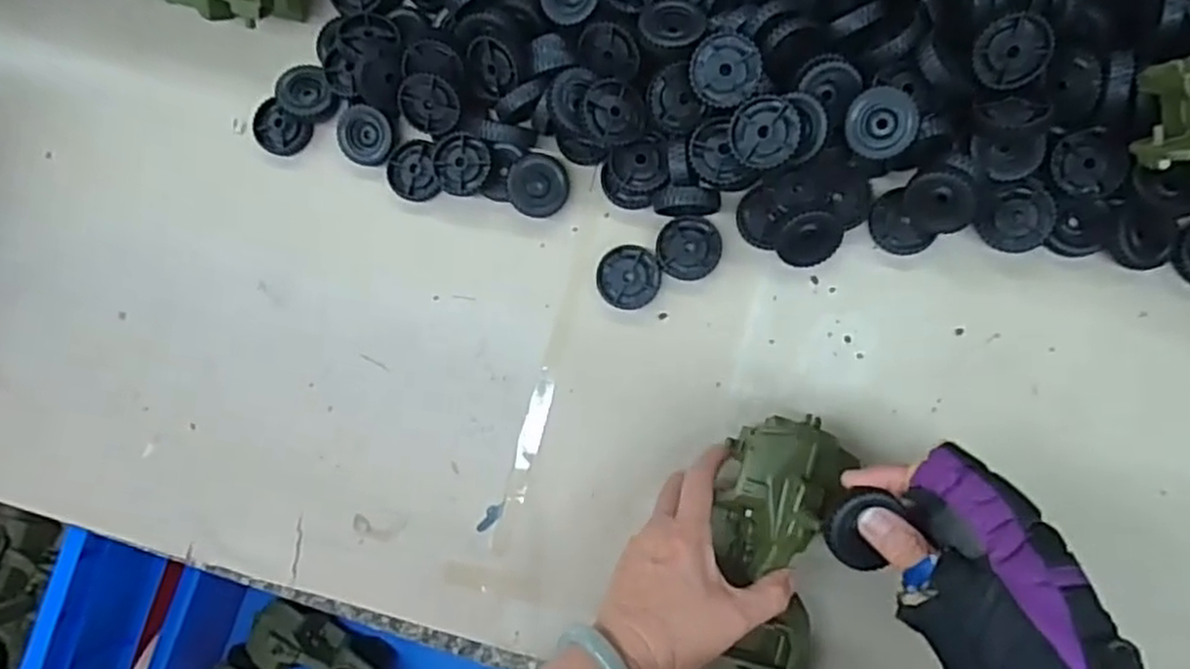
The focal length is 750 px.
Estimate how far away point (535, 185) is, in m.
0.525
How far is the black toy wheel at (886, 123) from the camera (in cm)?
46.0
